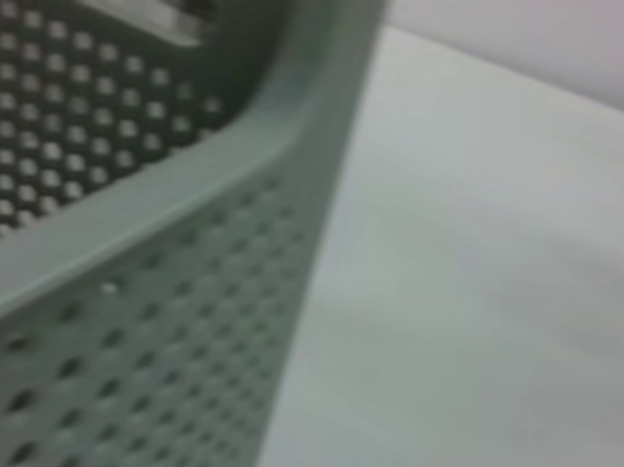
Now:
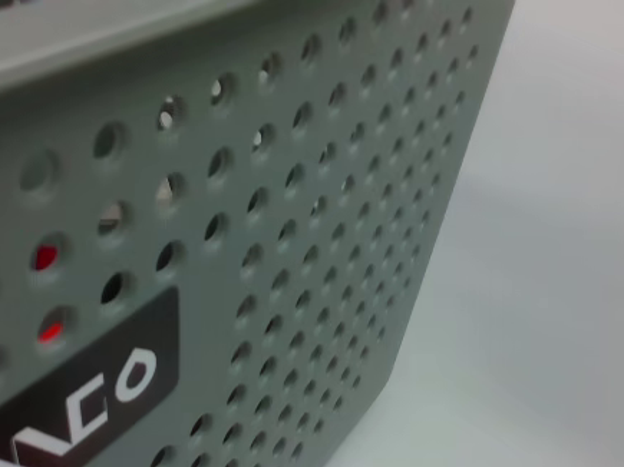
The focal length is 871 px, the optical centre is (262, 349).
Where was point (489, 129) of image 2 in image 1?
[354, 243]
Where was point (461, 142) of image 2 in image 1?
[295, 305]
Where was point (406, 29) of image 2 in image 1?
[218, 242]
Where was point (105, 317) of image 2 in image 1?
out of view
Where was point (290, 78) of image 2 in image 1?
[92, 316]
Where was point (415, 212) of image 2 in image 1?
[252, 375]
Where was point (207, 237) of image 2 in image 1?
[11, 465]
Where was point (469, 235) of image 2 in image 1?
[331, 352]
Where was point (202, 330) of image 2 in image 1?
out of view
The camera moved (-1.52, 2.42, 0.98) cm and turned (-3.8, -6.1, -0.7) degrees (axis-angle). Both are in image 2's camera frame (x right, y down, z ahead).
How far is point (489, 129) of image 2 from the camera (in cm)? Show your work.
Same point in image 1: (354, 243)
Lens distortion: small
With the camera's turn undone = (354, 243) rotated by (3.8, 6.1, 0.7) degrees = (452, 183)
Disparity in y = 183 - 129 = 54 px
Pixels from centre = 183 - 349 = -166 px
Depth = (focal length × move down - pixels from centre × move ahead) / disparity = (871 × 2.42 - (-166) × 0.98) / 54 = (2107.82 - (-162.68)) / 54 = 2270.5 / 54 = 42.0 cm
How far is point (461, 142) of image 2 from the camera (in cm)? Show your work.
Same point in image 1: (295, 305)
Lens distortion: small
With the camera's turn undone = (295, 305) rotated by (3.8, 6.1, 0.7) degrees = (390, 247)
Disparity in y = 247 - 142 = 105 px
Pixels from centre = 247 - 349 = -102 px
Depth = (focal length × move down - pixels from centre × move ahead) / disparity = (871 × 2.42 - (-102) × 0.98) / 105 = (2107.82 - (-99.96)) / 105 = 2207.78 / 105 = 21.0 cm
